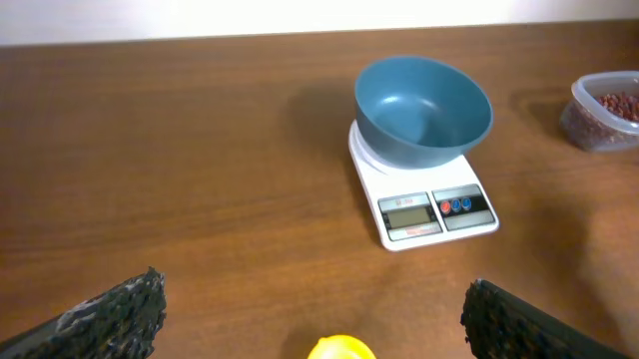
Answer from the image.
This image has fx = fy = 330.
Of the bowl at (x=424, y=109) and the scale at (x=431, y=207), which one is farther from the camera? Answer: bowl
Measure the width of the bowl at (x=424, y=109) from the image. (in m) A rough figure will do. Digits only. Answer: 0.17
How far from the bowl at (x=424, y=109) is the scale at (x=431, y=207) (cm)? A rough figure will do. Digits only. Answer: 15
